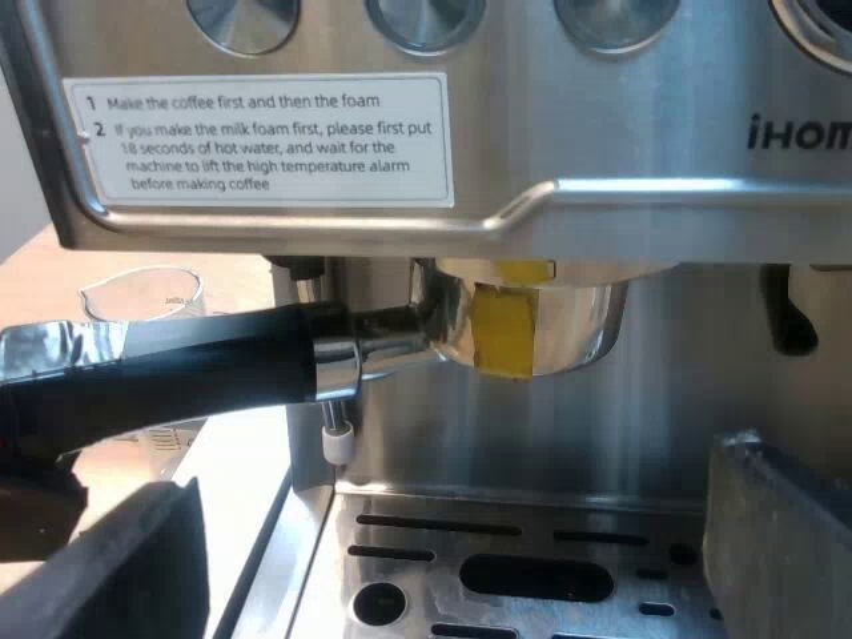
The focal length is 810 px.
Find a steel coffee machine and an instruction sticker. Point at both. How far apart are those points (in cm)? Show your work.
Steel coffee machine: at (533, 147), depth ≈ 14.5 cm
Instruction sticker: at (260, 140), depth ≈ 15.0 cm
Gap in the image plane ≈ 5.0 cm
Depth gap = 15.0 − 14.5 = 0.5 cm
Total distance = √(gap in the image plane² + depth gap²) = √(5.0² + 0.5²) = 5.0 cm
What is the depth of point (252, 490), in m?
0.351
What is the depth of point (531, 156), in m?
0.146
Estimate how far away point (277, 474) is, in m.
0.359
